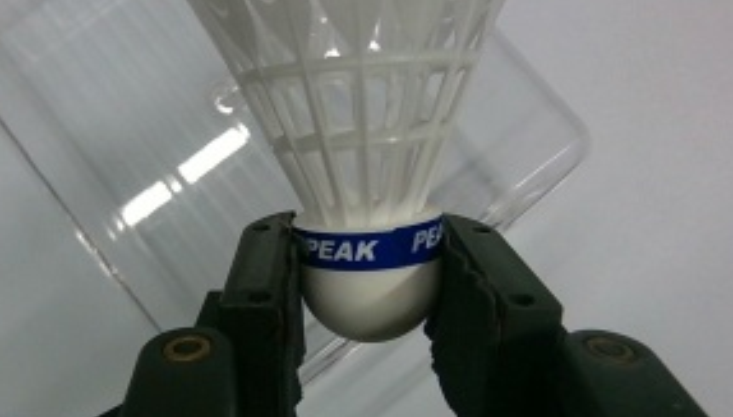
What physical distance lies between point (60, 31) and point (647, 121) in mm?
294

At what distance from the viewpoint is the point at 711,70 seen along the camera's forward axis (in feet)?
0.97

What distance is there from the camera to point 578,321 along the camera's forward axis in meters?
0.27

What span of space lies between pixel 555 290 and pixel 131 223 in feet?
0.66

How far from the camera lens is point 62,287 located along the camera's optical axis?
0.24 m

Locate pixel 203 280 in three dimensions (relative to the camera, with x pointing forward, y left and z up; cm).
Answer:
(25.1, 7.6, -3.3)

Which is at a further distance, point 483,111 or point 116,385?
point 483,111

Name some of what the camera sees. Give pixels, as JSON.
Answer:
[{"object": "shuttlecock", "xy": [361, 129]}]

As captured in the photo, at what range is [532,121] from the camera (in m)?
0.28

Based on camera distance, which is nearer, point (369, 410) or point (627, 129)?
point (369, 410)

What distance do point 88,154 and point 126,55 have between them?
0.175 feet

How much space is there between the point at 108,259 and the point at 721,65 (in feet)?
1.04

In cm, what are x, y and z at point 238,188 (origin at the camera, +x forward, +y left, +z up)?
(26.1, 6.1, 1.0)

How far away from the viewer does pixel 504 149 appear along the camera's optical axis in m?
0.28

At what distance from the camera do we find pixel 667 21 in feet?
0.99

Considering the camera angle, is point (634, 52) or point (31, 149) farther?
point (634, 52)

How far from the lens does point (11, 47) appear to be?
263mm

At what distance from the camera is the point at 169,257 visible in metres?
0.25
